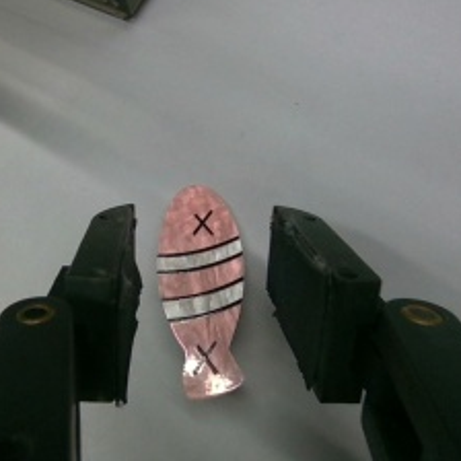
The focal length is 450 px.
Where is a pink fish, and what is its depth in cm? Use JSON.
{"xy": [200, 268], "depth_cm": 11.7}
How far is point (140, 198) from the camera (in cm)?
13.3
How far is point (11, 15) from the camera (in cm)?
16.6
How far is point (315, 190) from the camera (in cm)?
12.3
